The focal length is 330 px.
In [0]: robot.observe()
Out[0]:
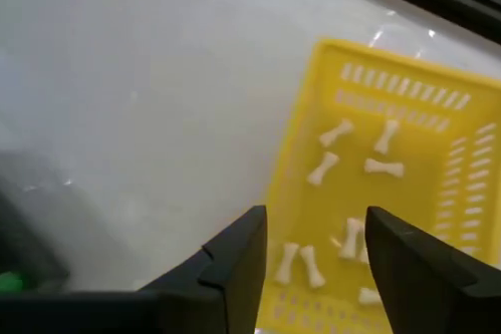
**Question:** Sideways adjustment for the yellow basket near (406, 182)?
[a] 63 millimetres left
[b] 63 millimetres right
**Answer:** b

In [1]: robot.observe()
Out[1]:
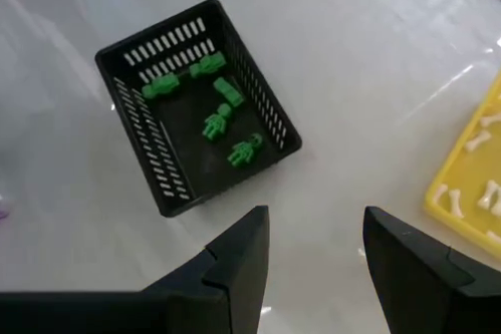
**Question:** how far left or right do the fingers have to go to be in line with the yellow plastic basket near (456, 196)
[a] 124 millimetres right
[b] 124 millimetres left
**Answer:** a

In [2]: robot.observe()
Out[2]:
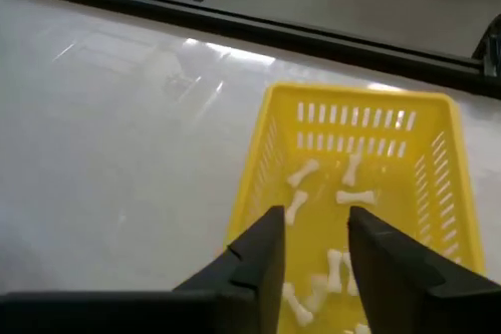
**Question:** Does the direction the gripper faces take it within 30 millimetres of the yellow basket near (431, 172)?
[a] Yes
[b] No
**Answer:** b

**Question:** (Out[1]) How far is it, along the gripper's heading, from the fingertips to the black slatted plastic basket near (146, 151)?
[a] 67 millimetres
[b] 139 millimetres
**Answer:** b

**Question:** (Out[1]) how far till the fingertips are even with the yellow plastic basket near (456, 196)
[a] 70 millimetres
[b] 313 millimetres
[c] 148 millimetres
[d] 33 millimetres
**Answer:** c

